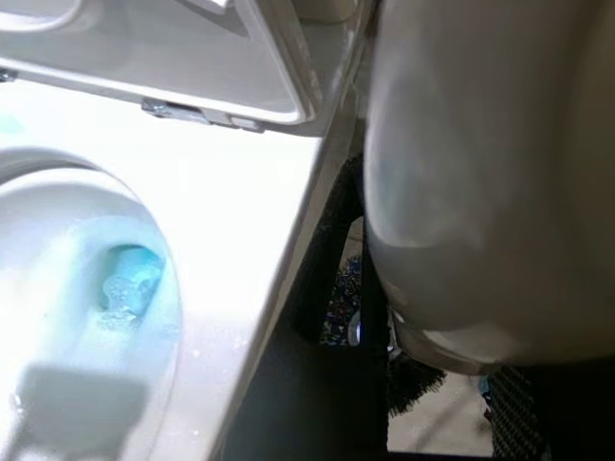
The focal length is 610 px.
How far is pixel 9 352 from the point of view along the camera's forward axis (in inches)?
25.29

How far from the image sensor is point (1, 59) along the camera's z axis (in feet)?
1.542

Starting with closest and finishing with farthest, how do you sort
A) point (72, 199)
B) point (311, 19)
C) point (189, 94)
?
point (311, 19) < point (189, 94) < point (72, 199)

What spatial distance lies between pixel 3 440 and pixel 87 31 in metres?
0.429

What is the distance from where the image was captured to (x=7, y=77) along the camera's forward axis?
51.1cm

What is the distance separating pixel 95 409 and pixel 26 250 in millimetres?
171

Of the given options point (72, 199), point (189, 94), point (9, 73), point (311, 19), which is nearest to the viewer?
point (311, 19)

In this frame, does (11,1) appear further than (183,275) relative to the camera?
No

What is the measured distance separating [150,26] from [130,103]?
0.151m

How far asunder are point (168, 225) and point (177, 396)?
12.7cm

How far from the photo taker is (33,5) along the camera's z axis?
391 millimetres

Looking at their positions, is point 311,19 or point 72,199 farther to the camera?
point 72,199

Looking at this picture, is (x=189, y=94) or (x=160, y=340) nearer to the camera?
(x=189, y=94)

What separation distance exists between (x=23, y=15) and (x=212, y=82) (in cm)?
11.9

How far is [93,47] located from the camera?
1.337 ft

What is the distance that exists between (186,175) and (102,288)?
0.850 ft

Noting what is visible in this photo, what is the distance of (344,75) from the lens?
429 millimetres

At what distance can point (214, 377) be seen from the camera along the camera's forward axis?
0.465m

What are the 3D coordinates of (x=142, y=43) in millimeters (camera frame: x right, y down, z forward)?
(-100, -116, 381)

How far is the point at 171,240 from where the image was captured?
48.1 centimetres

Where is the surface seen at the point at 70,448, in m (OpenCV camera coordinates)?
(-0.227, 0.209, 0.627)

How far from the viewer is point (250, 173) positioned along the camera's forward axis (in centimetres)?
47.8

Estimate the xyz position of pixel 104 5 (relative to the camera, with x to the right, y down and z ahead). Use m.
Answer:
(-0.111, -0.125, 0.344)
